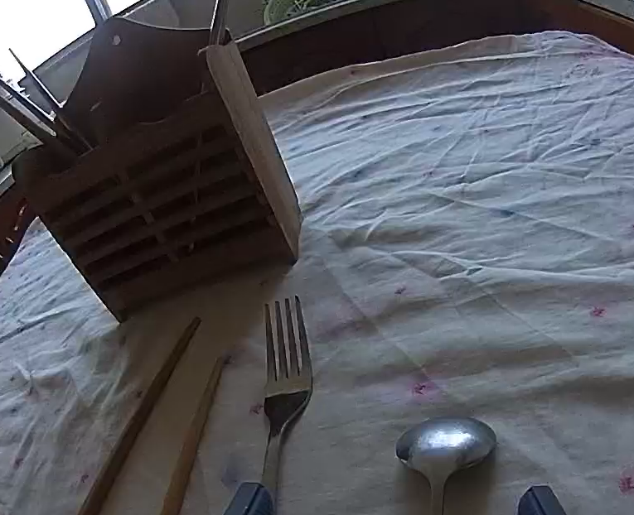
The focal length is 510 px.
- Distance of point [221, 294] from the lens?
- around 31.8 centimeters
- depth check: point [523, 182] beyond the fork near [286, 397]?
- yes
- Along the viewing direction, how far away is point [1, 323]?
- around 47.2 centimeters
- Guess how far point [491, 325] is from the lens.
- around 20.8 centimeters
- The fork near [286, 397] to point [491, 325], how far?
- around 9.6 centimeters
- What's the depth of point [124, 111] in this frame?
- around 29.2 centimeters
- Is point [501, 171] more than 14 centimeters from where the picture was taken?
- yes
